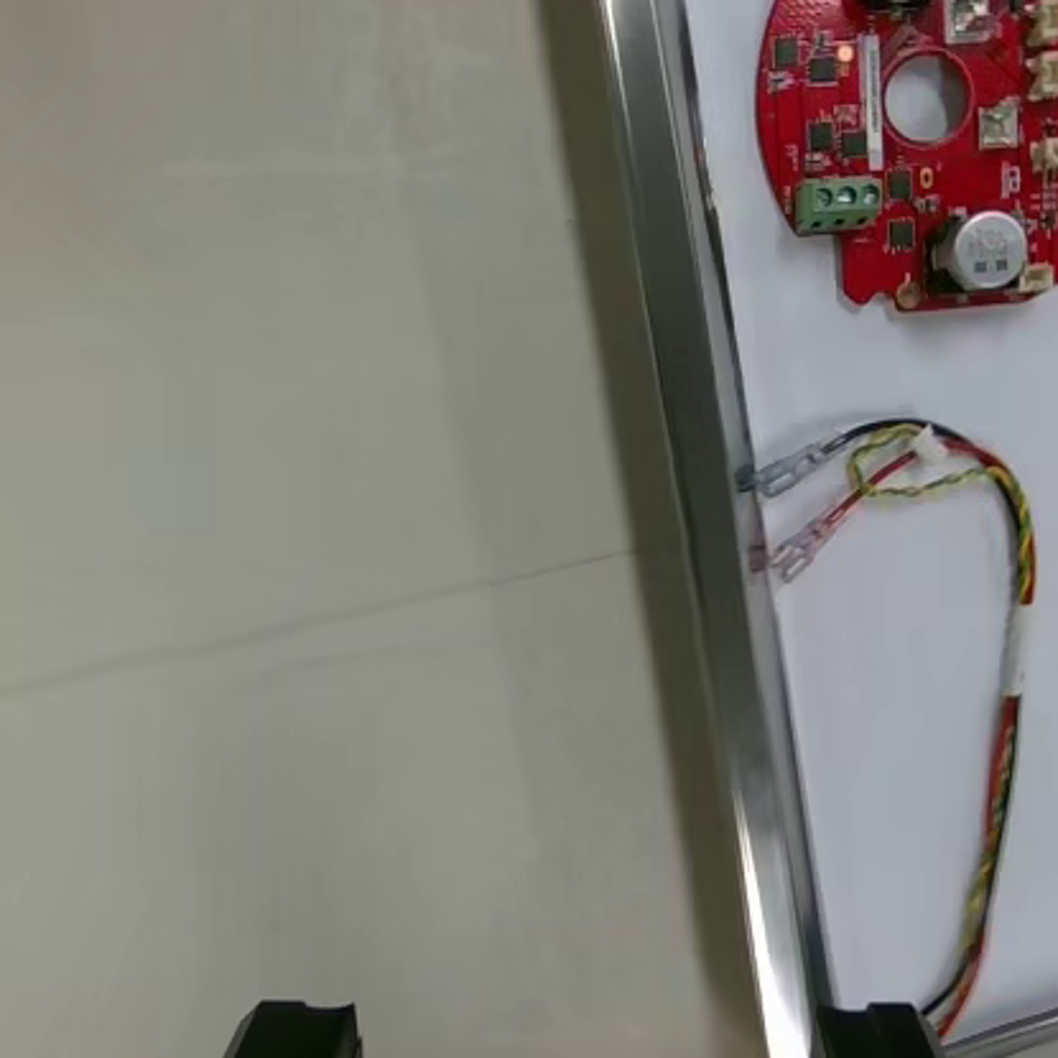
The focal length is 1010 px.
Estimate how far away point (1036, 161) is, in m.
0.232
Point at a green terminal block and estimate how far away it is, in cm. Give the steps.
Location: (817, 202)
Edges: (797, 207), (881, 202)
Size in pixels = sqrt((881 - 797)^2 + (207 - 202)^2) = 84 px
Physical size ≈ 2.0 cm
Depth = focal length * physical size / size in pixels = 1010 * 2.0 / 84 = 24.0 cm
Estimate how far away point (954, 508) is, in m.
0.249
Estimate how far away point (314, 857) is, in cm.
23.0
